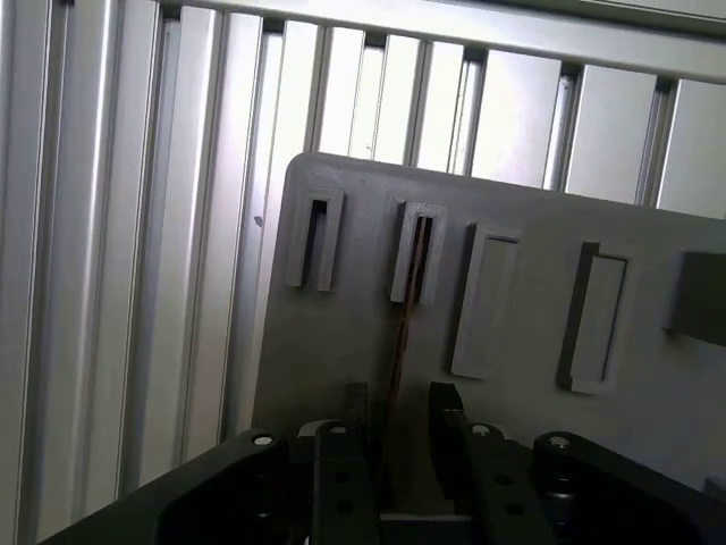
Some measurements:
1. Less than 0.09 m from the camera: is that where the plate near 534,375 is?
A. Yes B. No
B. No
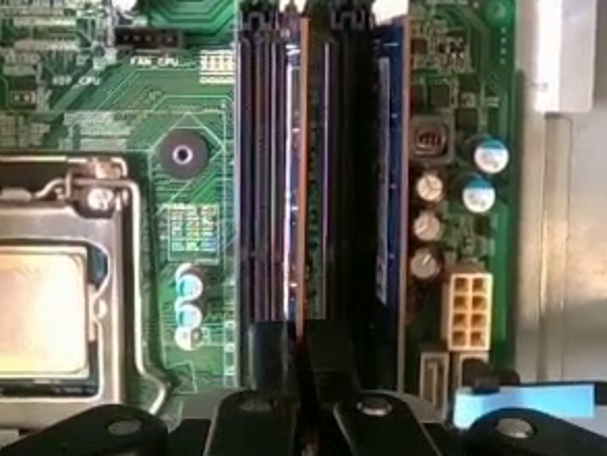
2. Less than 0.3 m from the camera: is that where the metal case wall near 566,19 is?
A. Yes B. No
A. Yes
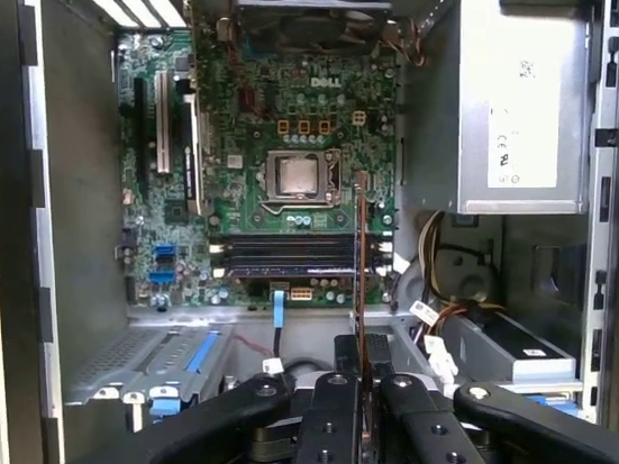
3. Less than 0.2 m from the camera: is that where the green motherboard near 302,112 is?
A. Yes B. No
B. No
